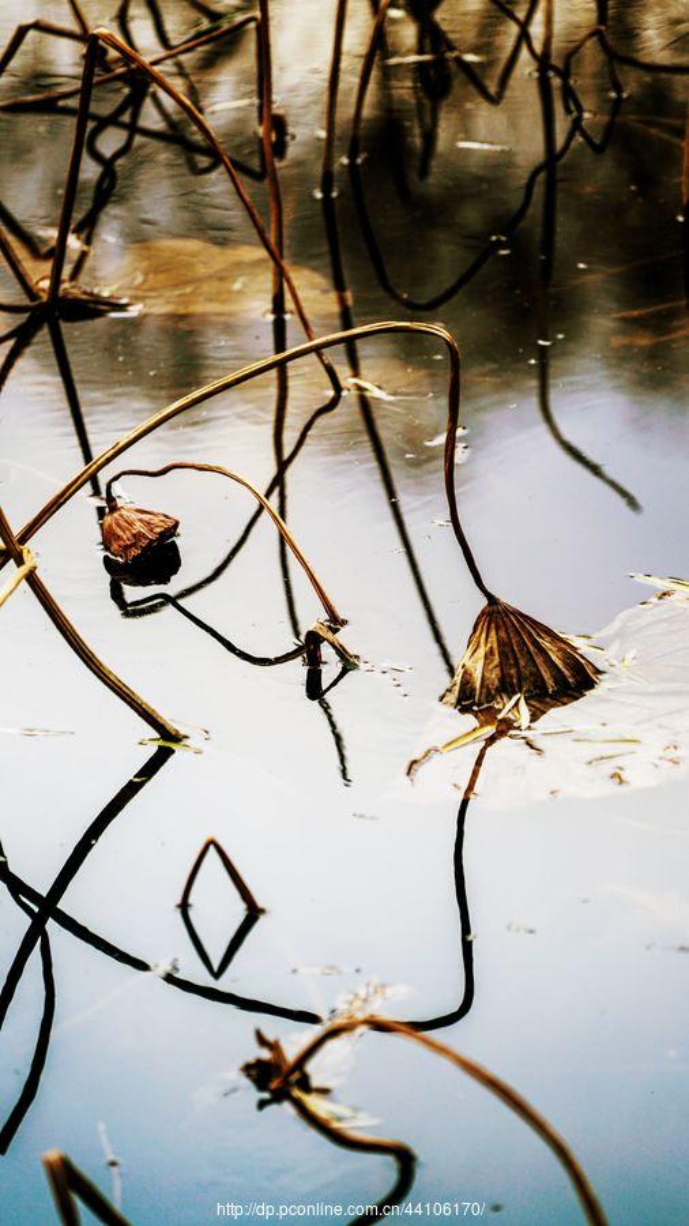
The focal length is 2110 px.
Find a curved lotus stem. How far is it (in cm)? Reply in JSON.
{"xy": [266, 507], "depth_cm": 147.2}
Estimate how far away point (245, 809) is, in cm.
136.5
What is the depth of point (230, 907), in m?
1.30
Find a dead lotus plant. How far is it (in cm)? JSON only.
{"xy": [158, 531], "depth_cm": 162.5}
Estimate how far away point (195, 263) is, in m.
2.20
